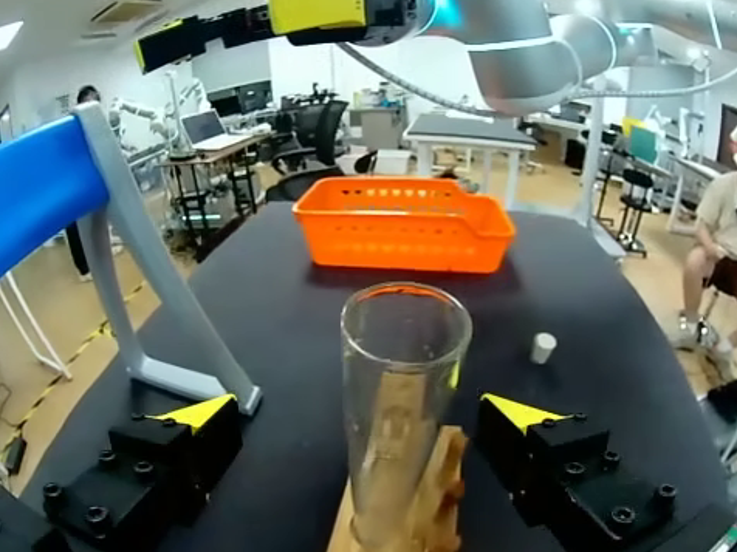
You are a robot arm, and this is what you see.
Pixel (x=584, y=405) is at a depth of 24.4cm.
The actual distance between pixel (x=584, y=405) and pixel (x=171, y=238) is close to 295.7cm.
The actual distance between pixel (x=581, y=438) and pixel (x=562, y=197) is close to 363.8cm.
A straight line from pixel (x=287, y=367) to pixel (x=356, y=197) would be 32.1cm long.
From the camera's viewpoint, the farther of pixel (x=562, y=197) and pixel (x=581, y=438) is pixel (x=562, y=197).
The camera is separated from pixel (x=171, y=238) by 246.3cm.
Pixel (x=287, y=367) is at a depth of 30.9cm.
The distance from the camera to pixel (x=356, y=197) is 53.4cm.
